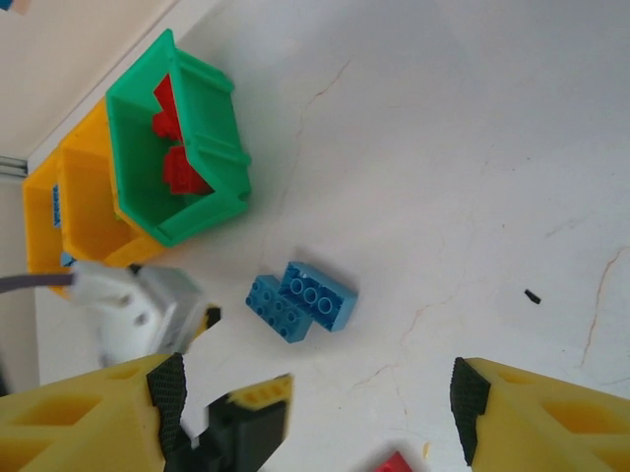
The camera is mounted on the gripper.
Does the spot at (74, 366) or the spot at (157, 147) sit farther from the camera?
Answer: The spot at (74, 366).
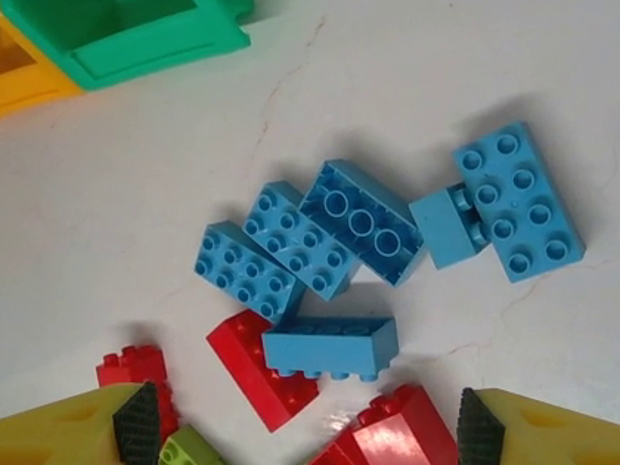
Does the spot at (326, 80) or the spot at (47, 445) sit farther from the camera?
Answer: The spot at (326, 80).
